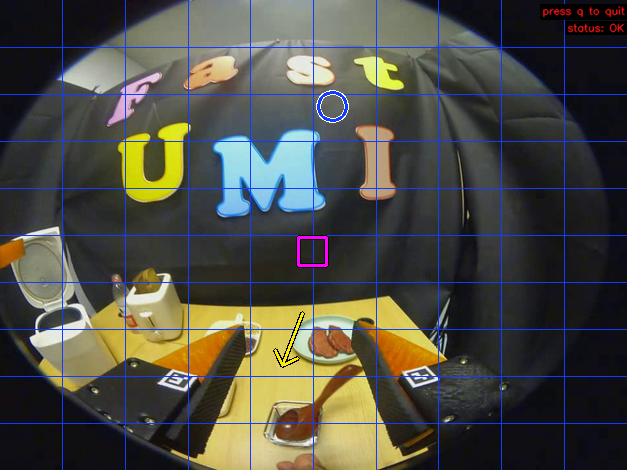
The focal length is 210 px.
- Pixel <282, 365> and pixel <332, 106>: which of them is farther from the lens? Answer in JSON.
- {"value": "pixel <332, 106>"}
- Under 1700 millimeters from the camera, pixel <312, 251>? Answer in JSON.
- {"value": true}
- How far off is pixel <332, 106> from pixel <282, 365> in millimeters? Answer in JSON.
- {"value_mm": 914}
